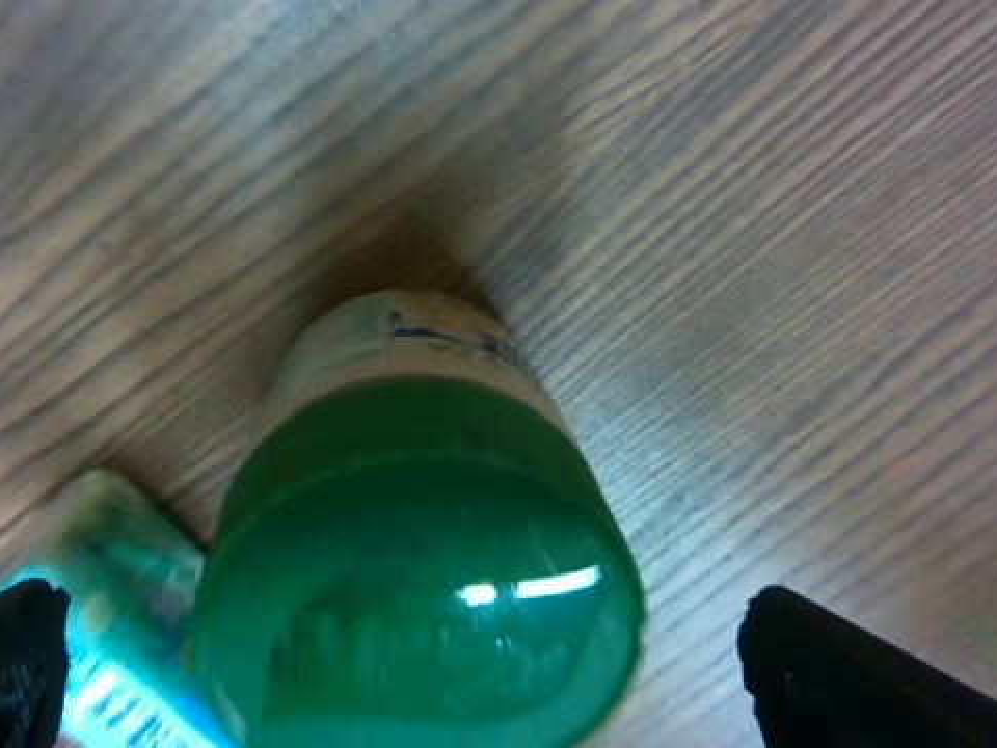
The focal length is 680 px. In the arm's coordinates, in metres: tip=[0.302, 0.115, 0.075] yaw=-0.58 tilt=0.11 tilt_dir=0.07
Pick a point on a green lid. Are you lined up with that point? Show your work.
Green lid: at (420, 601)
Going straight down, the gripper lands at: (420, 617)
Error right in the image ≈ 0.000 m
Error up in the image ≈ 0.002 m
Image right, in the arm's axes = (cos(yaw), sin(yaw)) = (cos(-0.58), sin(-0.58)) = (0.836, -0.548)
Image up, in the arm's axes = (-sin(yaw), cos(yaw)) = (0.548, 0.836)
Move = error right * image right + error up * image up = 0.000 * (0.836, -0.548) + 0.002 * (0.548, 0.836) = (0.001, 0.002) m
New position = tip + move = (0.302, 0.115) + (0.001, 0.002) = (0.303, 0.117) m
Length of the move = sqrt(0.001^2 + 0.002^2) = 0.002 m
Lined up (within 0.02 m)? 0.002 < 0.02, so yes
